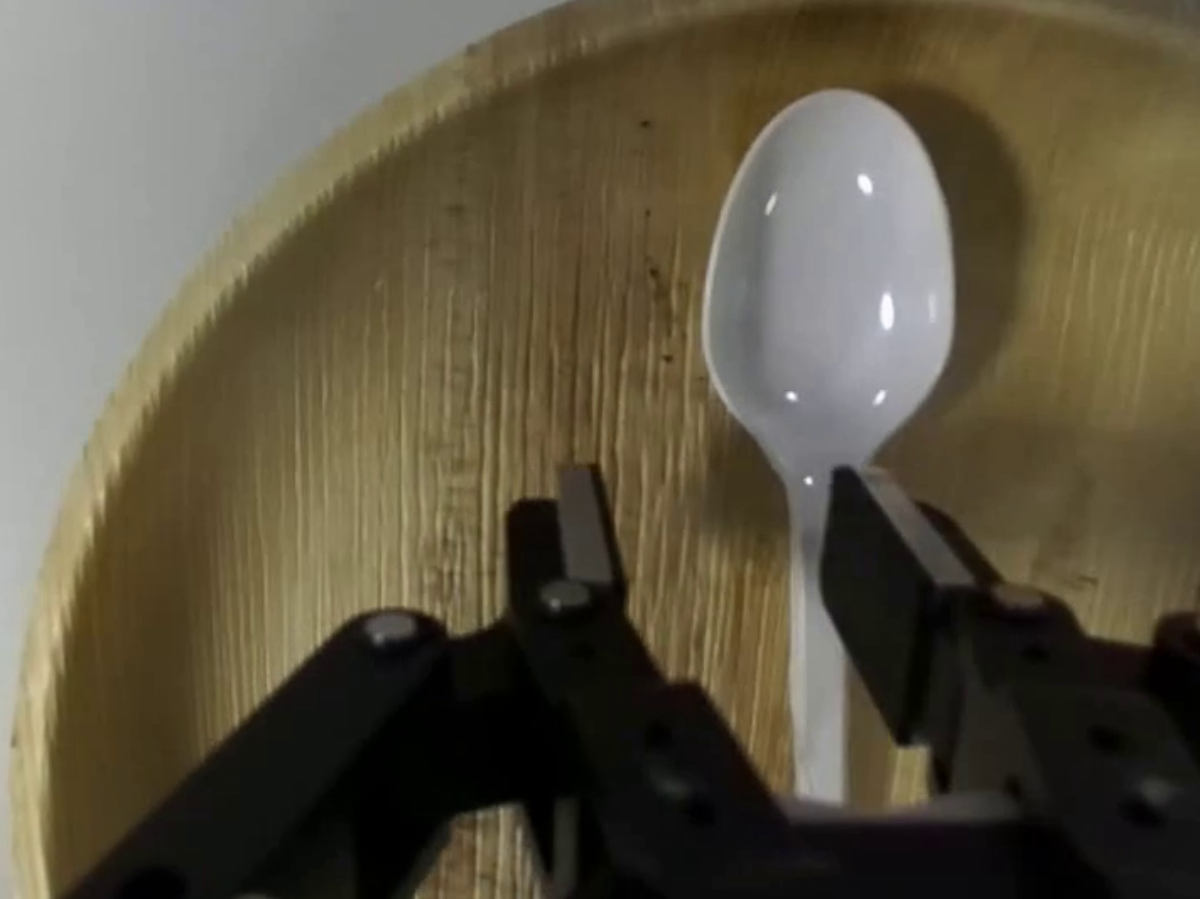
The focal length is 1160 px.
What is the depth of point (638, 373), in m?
0.193
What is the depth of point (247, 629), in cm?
19.8
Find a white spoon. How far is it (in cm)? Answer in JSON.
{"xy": [827, 279], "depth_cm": 17.8}
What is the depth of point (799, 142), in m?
0.175
